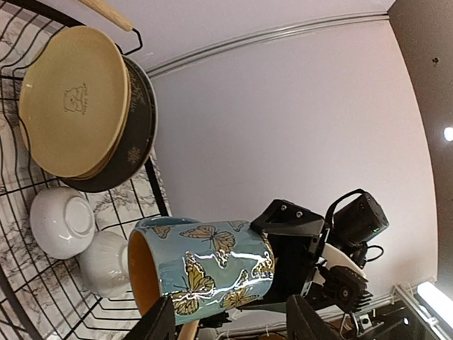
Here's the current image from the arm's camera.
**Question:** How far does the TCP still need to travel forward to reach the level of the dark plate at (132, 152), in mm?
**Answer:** 253

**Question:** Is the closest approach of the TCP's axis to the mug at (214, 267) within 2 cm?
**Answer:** No.

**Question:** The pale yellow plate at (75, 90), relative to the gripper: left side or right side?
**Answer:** left

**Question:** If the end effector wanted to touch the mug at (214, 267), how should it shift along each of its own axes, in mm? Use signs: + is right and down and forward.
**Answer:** -11, 35, 60

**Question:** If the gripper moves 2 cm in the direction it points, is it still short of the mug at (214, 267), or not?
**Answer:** Yes.

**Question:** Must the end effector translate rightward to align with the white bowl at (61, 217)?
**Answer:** No.

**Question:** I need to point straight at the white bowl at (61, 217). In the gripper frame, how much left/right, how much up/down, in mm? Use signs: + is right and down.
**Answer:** -220, 75

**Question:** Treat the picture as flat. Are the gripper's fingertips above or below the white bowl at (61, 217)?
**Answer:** Below.

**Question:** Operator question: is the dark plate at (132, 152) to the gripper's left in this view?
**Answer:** Yes.

